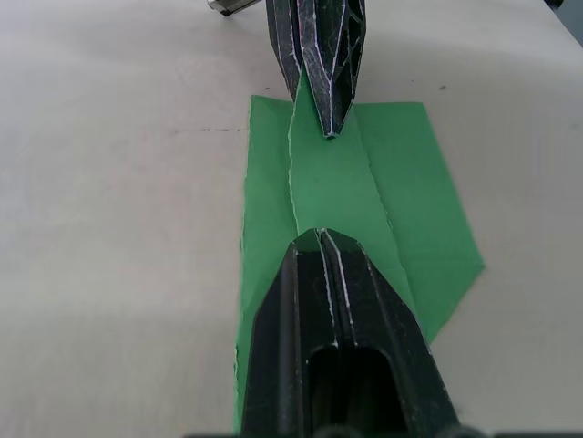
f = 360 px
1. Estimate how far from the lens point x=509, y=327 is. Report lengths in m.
0.100 m.
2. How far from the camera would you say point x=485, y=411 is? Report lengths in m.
0.088 m.
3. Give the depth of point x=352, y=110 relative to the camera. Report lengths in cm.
14.0 cm.
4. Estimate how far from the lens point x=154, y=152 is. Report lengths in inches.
5.1 in.
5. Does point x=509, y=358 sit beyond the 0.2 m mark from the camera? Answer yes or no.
No.
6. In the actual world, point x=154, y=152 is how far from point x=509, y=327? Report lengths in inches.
5.0 in.
